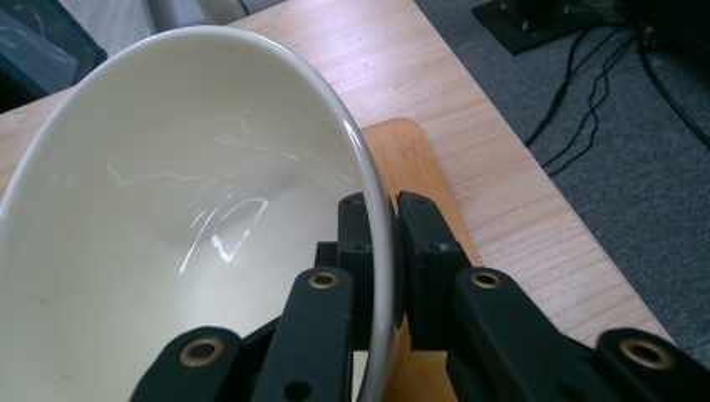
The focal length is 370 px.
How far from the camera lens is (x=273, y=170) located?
0.179m

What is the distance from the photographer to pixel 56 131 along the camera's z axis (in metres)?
0.153

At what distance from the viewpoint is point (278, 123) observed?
0.162m

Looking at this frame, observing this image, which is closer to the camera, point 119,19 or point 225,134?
point 225,134

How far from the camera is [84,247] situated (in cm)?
17.0

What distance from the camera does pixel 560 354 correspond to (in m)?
0.052

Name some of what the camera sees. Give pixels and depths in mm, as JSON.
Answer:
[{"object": "coaster", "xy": [411, 158], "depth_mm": 184}]

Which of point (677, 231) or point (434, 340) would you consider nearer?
point (434, 340)

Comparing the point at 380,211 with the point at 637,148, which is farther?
the point at 637,148

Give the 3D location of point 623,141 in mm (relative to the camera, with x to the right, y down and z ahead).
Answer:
(674, -148, 902)

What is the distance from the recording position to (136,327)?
16.8 cm

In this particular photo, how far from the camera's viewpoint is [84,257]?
16.9 centimetres

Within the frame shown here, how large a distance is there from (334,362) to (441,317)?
31 millimetres

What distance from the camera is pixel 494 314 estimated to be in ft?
0.199

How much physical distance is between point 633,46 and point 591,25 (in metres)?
0.144

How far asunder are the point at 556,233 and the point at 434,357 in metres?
0.071

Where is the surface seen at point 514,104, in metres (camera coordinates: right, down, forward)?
(0.466, -0.278, 1.051)

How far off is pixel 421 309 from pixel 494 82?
1185 mm
